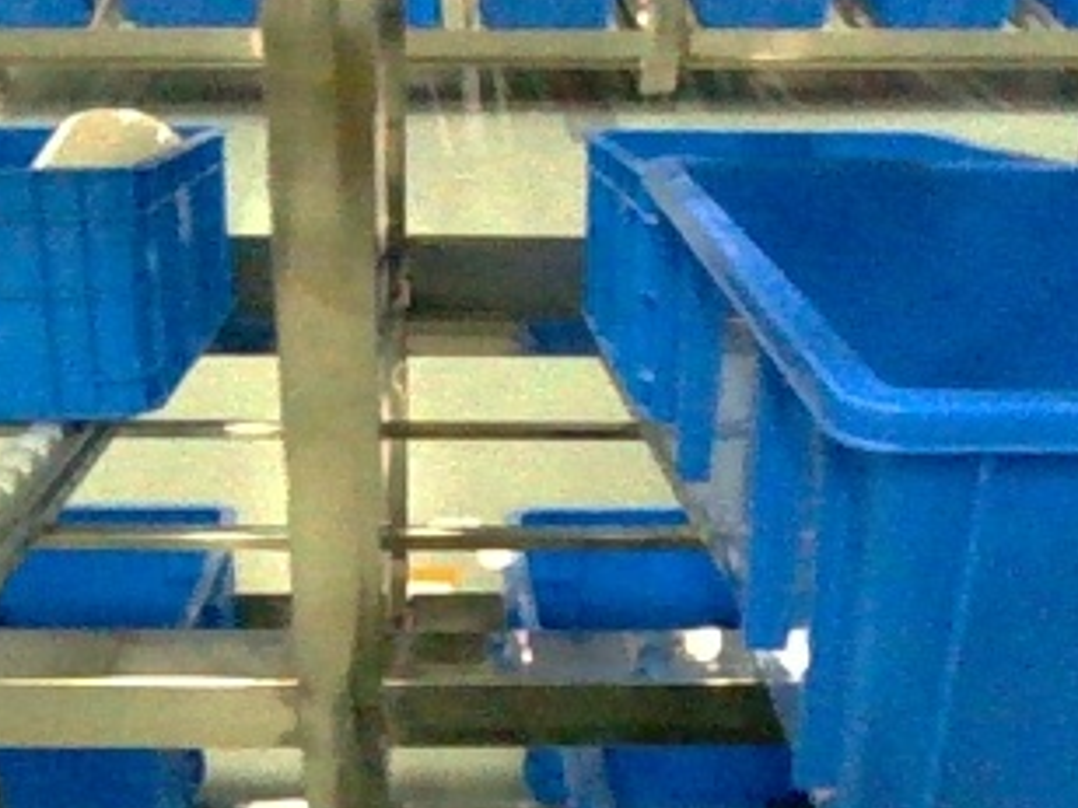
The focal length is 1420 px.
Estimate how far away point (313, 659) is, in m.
0.616
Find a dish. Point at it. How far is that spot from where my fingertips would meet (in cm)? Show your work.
Where the fingertips would meet: at (603, 797), depth ≈ 10.0 cm
Dish: at (106, 138), depth ≈ 117.9 cm
Ahead = object depth − fingertip depth = 117.9 − 10.0 = 107.9 cm
Right of the fingertips ≈ -32.1 cm
Down from the fingertips ≈ -30.8 cm
Total distance = √(ahead² + right² + down²) = √(107.9² + (-32.1)² + (-30.8)²) = 116.7 cm
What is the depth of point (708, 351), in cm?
72.9
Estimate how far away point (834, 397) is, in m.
0.422
